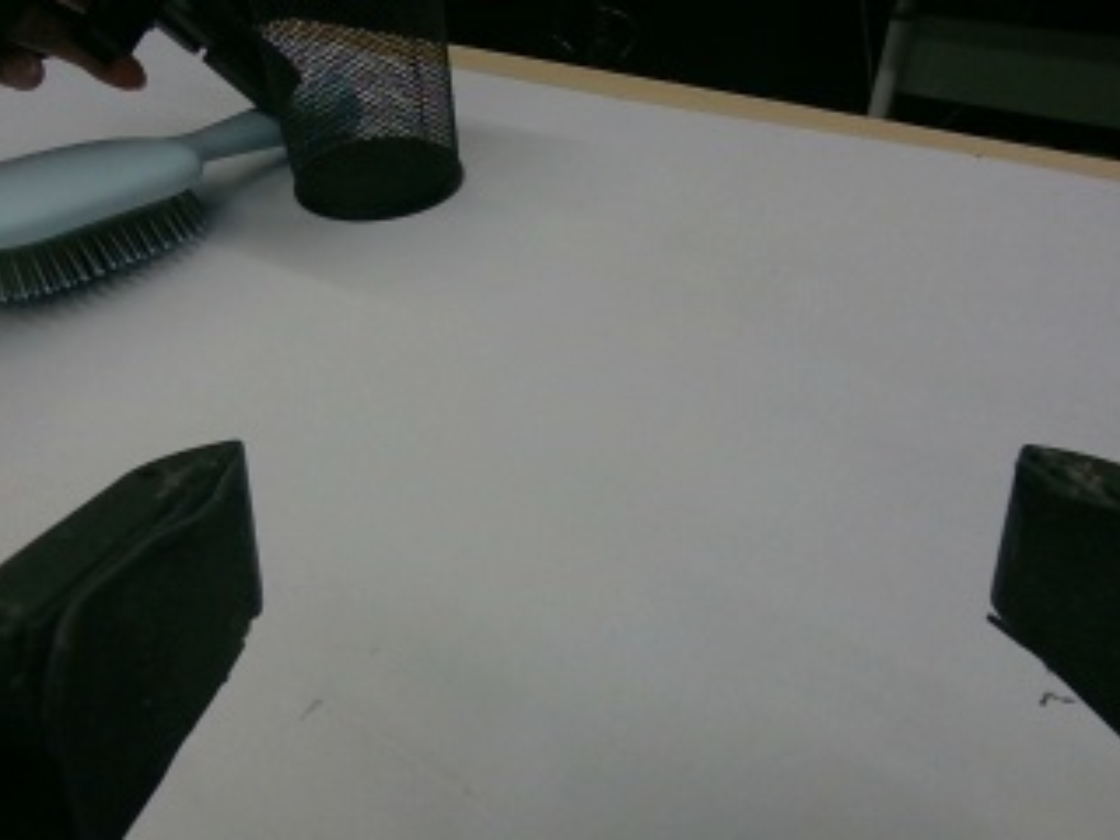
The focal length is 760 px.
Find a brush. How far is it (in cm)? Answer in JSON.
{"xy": [40, 222], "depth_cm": 27.5}
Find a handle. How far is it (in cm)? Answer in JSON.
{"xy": [243, 131], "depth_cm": 37.0}
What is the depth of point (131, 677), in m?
0.064
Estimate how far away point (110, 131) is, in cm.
43.9
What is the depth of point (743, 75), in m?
1.697
